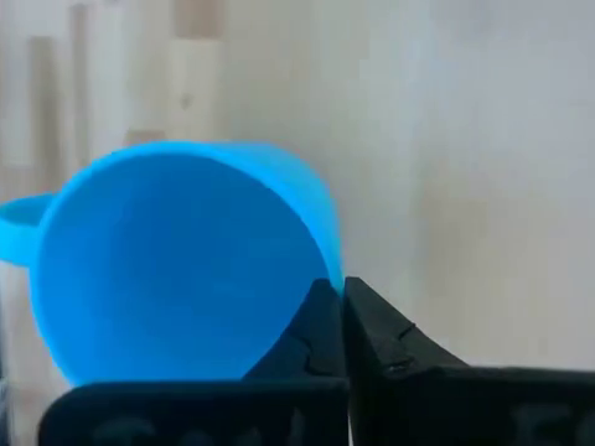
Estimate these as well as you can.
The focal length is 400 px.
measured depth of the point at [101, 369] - 11.7cm
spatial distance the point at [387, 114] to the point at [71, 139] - 27.3cm
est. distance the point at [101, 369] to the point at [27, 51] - 34.0cm
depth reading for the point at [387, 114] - 31.8cm
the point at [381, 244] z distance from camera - 33.8cm
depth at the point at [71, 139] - 35.0cm
